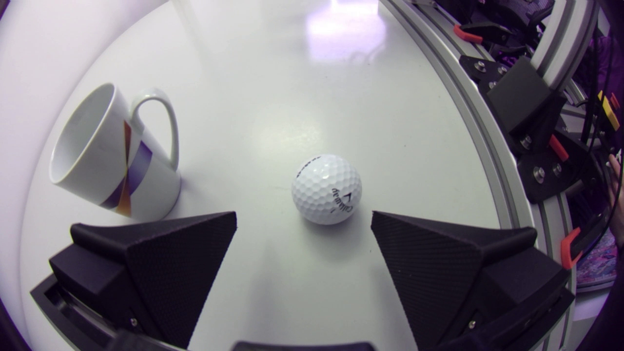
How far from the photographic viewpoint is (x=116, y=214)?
0.529 feet

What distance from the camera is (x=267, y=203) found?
0.157 m

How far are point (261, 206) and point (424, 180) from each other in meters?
0.126

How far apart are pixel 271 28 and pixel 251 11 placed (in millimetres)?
108

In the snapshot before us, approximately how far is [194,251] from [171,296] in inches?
0.79

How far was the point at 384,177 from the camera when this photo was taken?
15.9 cm

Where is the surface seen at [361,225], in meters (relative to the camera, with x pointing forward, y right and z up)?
(0.143, 0.040, -0.045)

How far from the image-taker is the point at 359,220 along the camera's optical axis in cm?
14.5

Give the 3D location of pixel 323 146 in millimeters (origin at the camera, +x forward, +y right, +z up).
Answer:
(177, 17, 11)

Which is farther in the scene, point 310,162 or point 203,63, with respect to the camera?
point 203,63

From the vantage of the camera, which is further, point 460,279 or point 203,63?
point 203,63

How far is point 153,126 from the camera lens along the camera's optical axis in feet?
0.700

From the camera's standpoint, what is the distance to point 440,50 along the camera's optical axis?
0.194 metres

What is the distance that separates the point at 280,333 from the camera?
11.0 centimetres

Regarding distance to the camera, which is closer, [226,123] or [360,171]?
[360,171]

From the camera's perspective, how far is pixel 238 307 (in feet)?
0.396

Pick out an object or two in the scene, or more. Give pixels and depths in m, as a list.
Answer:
- white golf ball (327, 189): 0.116 m
- cup (112, 156): 0.093 m

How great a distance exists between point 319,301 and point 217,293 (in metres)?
0.070
